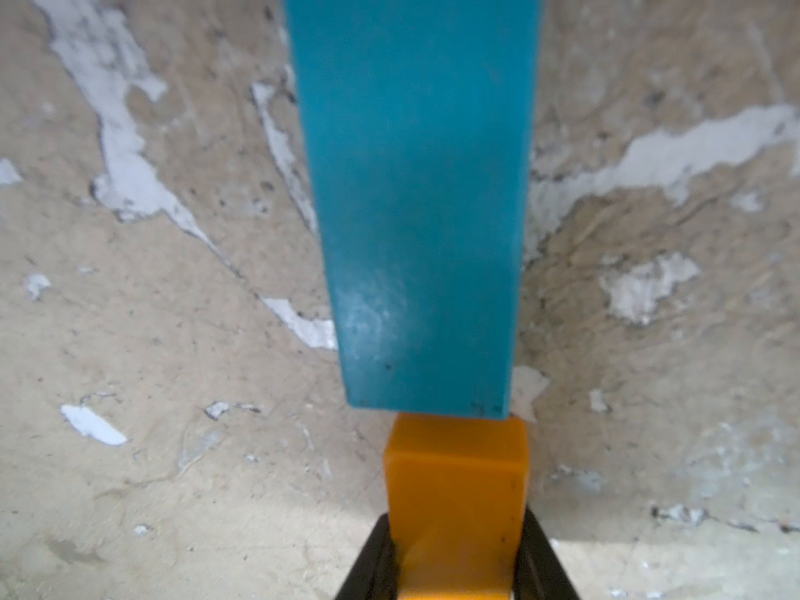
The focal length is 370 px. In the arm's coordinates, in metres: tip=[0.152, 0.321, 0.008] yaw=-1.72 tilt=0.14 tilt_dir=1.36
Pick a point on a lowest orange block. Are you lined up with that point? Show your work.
Lowest orange block: pixel (455, 488)
Spot straight below the gripper: (454, 531)
Offset right in the image ≈ 0.001 m
Offset up in the image ≈ 0.027 m
Image right, in the arm's axes = (cos(yaw), sin(yaw)) = (cos(-1.72), sin(-1.72)) = (-0.149, -0.989)
Image up, in the arm's axes = (-sin(yaw), cos(yaw)) = (0.989, -0.149)
Move = offset right · image right + offset up · image up = 0.001 · (-0.149, -0.989) + 0.027 · (0.989, -0.149) = (0.027, -0.005) m
Goal = tip + move = (0.152, 0.321) + (0.027, -0.005) = (0.179, 0.316) m
Distance to move = √(0.027² + (-0.005)²) = 0.027 m
Lined up (within 0.02 m)? 0.027 ≥ 0.02, so no
